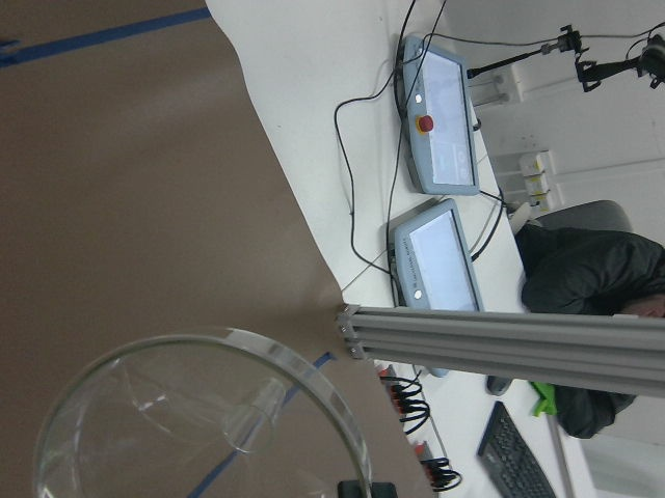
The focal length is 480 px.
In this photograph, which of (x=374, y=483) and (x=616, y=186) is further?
(x=616, y=186)

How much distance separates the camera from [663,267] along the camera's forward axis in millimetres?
1174

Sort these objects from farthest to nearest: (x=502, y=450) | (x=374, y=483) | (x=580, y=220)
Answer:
(x=580, y=220) > (x=502, y=450) > (x=374, y=483)

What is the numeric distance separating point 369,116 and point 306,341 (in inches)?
17.39

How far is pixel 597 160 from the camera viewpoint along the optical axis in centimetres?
216.2

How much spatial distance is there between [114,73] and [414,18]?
27.30 inches

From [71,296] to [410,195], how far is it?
0.641m

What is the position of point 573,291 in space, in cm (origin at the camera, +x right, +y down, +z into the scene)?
(58.2, 9.7, 116.7)

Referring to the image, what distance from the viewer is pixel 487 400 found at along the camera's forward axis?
105.7cm

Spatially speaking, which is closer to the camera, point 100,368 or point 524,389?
point 100,368

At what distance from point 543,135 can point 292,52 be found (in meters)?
1.902

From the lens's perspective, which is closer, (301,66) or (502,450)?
(301,66)

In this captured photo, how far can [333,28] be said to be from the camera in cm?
77.9

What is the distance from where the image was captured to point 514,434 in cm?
111.3

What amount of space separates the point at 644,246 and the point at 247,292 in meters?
1.092

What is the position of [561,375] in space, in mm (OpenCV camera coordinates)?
(202, 110, 425)

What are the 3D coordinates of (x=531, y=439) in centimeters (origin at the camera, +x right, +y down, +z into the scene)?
(49.2, 46.7, 119.1)

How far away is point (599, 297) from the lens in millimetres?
1214

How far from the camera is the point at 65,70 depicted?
1.297 ft

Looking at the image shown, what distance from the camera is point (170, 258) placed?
0.451m

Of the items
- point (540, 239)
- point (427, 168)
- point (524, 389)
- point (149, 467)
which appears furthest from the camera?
point (540, 239)

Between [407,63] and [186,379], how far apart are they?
811 millimetres

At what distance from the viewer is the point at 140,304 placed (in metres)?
0.428
